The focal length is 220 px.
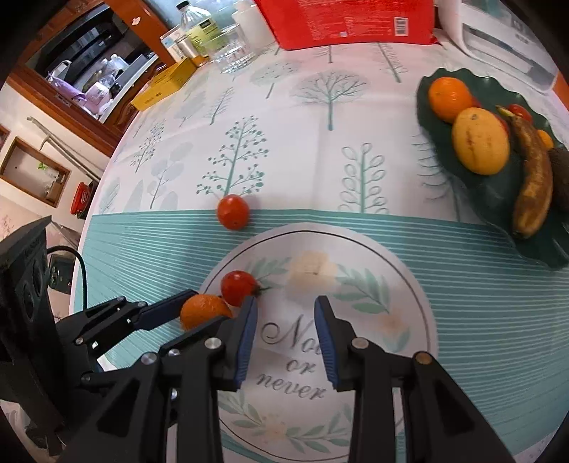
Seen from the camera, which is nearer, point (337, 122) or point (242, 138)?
point (337, 122)

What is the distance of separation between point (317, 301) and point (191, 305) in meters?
0.090

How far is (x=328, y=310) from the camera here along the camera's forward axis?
10.4cm

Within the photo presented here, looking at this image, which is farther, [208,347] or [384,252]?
[384,252]

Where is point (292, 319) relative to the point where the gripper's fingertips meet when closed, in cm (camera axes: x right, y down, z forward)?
(0.4, 1.7, 2.1)

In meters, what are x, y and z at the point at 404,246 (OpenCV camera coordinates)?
(0.085, 0.001, 0.138)

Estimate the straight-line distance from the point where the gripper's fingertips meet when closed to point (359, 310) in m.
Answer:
0.050

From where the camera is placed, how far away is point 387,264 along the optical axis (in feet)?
0.458

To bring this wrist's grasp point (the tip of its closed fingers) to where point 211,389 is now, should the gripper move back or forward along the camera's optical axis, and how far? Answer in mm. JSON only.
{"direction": "back", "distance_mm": 72}

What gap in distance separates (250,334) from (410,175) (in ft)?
0.537

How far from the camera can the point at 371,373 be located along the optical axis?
0.198ft

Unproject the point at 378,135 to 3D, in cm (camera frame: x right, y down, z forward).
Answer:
(8.6, -10.1, 16.9)

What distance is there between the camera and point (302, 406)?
128 millimetres

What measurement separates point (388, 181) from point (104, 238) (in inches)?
16.58

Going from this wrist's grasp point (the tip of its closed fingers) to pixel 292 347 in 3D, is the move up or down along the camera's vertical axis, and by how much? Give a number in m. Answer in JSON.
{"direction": "down", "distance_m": 0.037}

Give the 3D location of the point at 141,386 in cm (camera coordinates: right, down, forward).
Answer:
(-4.8, 4.7, 4.9)

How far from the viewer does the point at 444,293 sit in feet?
0.391

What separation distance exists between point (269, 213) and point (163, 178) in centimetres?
18.2

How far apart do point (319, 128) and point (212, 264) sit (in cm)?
16.5

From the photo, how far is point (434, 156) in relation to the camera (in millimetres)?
146

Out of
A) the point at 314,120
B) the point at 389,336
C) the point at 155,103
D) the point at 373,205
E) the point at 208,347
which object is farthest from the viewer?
the point at 155,103

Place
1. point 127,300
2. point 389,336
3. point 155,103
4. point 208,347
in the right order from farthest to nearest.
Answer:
point 155,103, point 127,300, point 389,336, point 208,347

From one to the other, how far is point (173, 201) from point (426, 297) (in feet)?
0.883

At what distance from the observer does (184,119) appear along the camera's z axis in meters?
0.293

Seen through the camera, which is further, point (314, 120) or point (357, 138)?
point (314, 120)

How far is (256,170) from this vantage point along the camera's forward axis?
0.200 metres

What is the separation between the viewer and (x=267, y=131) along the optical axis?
212mm
